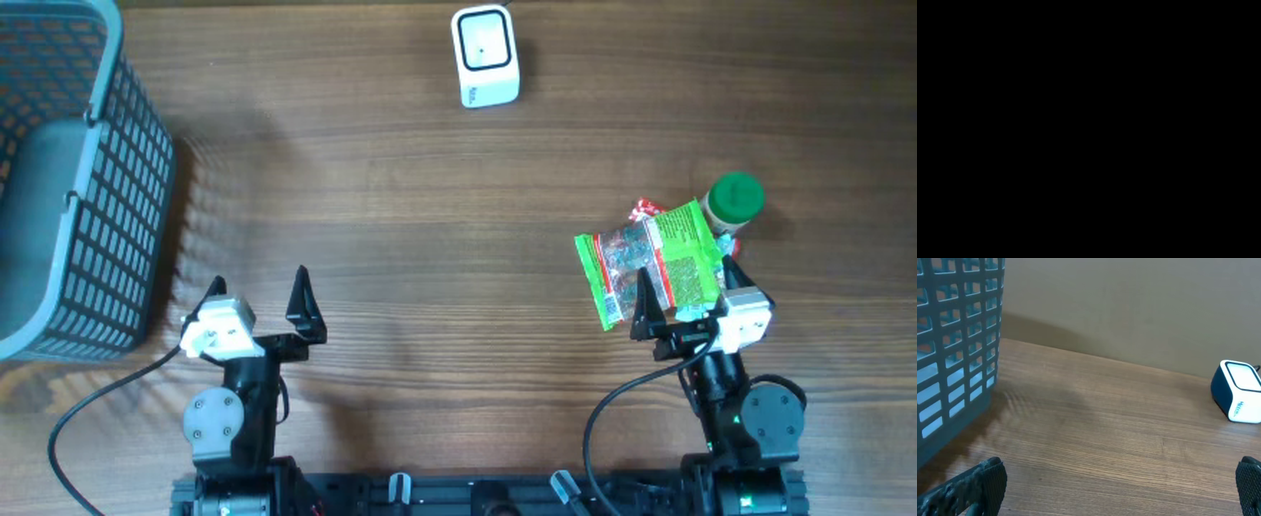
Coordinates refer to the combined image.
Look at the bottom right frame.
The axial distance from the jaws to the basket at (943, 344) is 148 mm.
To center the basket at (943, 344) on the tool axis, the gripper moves 174 mm left and 11 mm up.
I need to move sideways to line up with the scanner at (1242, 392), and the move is 235 mm right.
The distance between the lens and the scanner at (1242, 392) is 457 mm.
